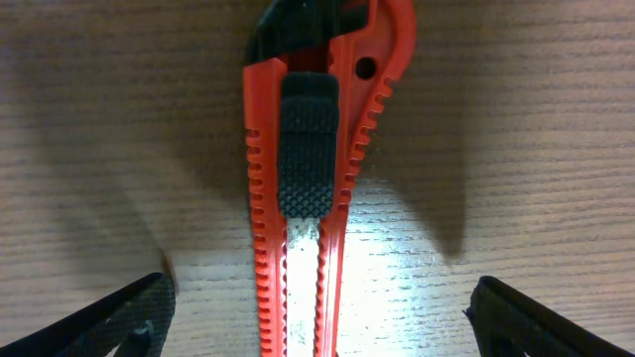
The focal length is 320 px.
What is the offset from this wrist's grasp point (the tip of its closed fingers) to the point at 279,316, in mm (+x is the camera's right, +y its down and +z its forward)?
(-11, 7, 0)

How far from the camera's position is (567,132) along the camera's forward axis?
0.308 feet

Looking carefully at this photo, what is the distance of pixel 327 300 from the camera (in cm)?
9.6

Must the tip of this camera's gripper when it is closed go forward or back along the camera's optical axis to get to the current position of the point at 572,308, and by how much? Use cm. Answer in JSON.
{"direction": "forward", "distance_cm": 2.6}

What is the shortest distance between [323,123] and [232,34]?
3.1cm

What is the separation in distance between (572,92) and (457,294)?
2.84 inches

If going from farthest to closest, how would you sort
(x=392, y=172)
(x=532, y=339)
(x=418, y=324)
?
(x=418, y=324), (x=392, y=172), (x=532, y=339)

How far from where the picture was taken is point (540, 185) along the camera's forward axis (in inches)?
3.92

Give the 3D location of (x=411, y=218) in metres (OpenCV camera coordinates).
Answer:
(0.028, 0.012, 0.099)

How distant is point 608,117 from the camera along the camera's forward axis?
9.3 cm

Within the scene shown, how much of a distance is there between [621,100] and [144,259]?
0.483 feet

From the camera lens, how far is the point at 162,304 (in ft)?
0.310

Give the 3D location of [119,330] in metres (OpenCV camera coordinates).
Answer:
(-0.046, 0.035, 0.074)

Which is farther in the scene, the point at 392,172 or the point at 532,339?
the point at 392,172

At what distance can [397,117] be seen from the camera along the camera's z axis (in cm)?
8.7

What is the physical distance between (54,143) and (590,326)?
192mm

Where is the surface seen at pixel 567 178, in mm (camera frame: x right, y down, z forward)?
(77, 0, 100)

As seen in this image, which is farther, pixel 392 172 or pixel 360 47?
pixel 392 172

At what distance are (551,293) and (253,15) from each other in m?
0.135

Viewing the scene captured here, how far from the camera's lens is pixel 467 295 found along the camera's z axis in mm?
113

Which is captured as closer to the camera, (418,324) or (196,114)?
(196,114)

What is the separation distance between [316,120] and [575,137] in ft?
0.265

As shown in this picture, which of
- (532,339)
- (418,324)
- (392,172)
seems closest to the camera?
(532,339)

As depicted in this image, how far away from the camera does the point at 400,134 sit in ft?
0.292

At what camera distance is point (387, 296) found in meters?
0.110

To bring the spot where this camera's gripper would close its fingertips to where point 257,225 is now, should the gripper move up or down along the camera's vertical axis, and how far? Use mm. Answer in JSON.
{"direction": "up", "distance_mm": 21}

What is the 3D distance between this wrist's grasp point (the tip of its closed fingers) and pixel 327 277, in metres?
0.007
